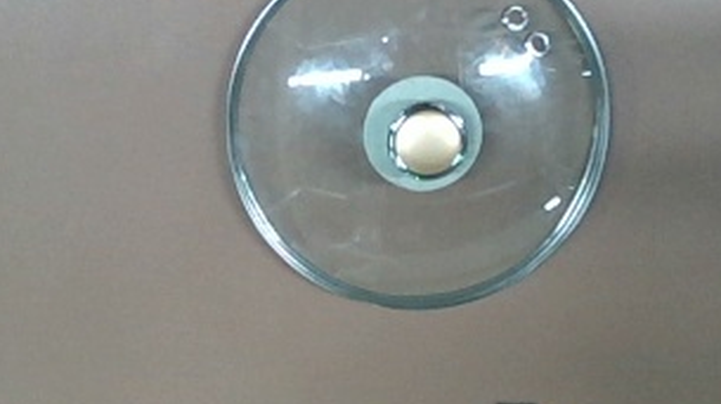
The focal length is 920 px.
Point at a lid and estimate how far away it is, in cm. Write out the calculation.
Pixel: (419, 98)
Endpoints: (228, 121), (608, 121)
Size in pixels = 608 - 228 = 380 px
Actual size ≈ 24.0 cm
Depth = focal length × actual size / size in pixels = 920 × 24.0 / 380 = 58.1 cm
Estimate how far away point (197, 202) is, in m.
0.597
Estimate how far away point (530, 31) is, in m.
0.570
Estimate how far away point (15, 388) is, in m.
0.622
